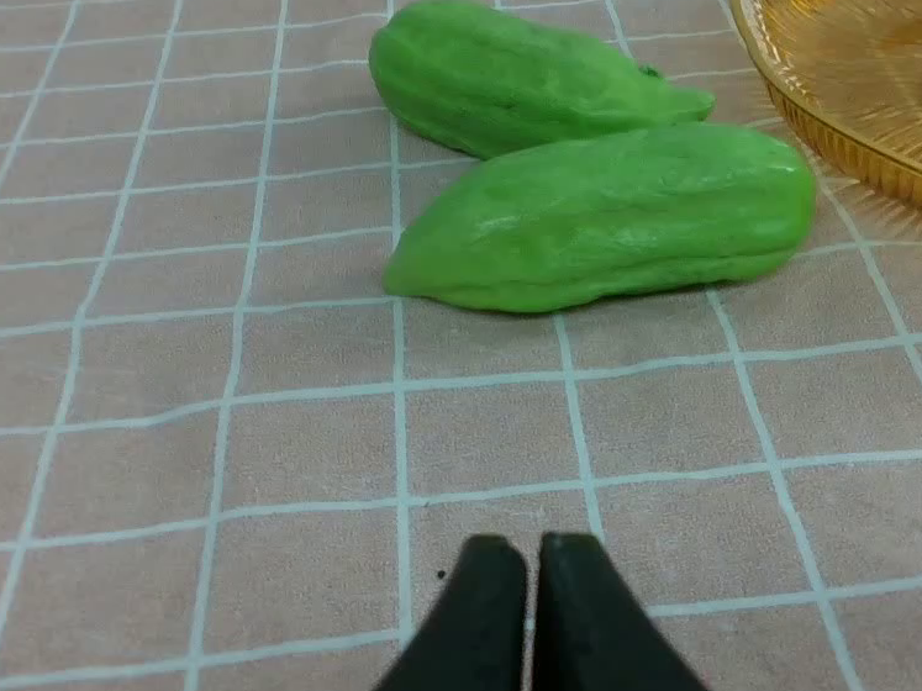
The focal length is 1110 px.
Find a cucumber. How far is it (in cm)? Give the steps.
Pixel: (656, 209)
Opposite edges: (392, 253), (814, 185)
Apparent span = √((814 − 392)² + (253 − 185)²) = 427 px
Physical span ≈ 12.6 cm
Distance from the camera = focal length × physical span / apparent span = 1110 × 12.6 / 427 = 32.8 cm
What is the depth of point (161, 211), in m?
0.385
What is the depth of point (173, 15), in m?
0.495
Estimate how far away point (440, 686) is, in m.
0.084
